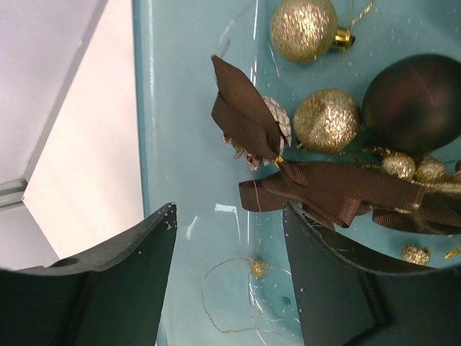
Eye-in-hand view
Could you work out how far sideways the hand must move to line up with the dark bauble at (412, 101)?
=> Right by 8.2 cm
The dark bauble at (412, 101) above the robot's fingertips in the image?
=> Yes
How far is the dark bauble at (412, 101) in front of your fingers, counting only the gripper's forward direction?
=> 2.3 cm
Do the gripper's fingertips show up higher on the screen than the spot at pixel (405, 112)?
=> No
